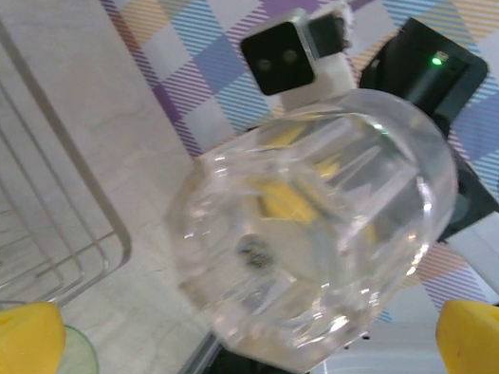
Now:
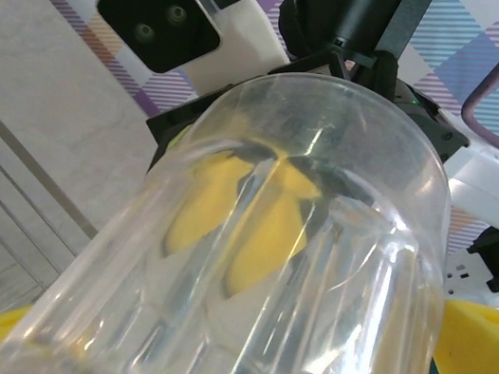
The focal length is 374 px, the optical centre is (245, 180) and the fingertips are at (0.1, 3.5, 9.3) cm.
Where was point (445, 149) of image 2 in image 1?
[481, 208]
